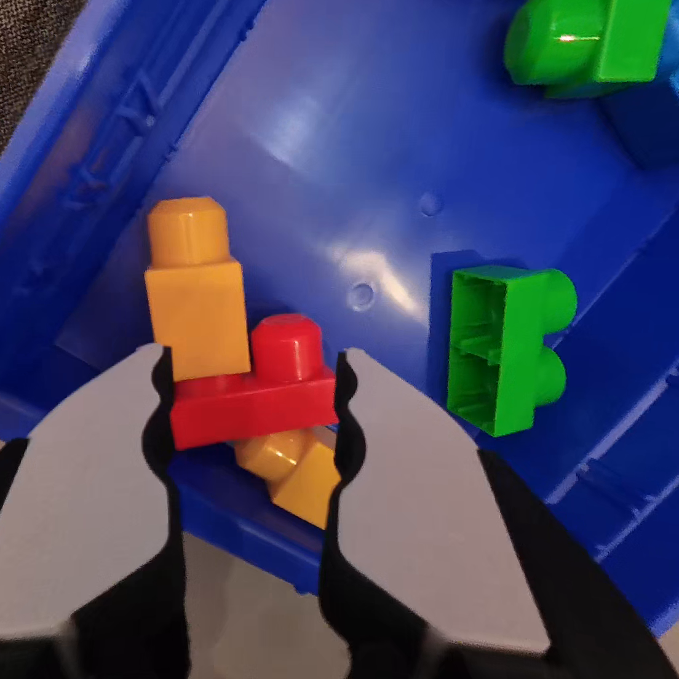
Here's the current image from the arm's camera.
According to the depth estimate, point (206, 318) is 6.4 inches from the camera.
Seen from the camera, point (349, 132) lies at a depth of 7.6 inches.
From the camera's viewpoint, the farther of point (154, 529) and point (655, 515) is point (655, 515).
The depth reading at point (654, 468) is 7.5 inches.
